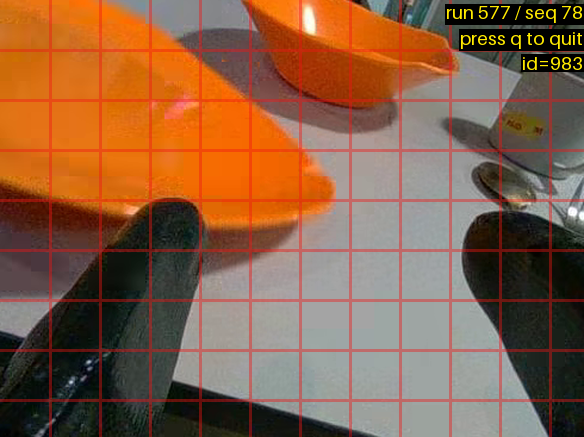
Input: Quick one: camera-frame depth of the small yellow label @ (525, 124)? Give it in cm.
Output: about 37.0 cm
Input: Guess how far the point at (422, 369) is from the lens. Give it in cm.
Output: about 17.2 cm
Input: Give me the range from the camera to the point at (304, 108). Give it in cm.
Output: about 33.8 cm
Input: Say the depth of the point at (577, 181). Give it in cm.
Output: about 38.8 cm
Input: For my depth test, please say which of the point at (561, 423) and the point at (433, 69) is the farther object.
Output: the point at (433, 69)
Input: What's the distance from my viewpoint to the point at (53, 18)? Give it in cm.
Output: about 27.2 cm
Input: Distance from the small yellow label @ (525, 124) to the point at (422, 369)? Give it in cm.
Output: about 27.2 cm
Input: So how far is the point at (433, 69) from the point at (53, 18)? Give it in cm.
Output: about 23.2 cm
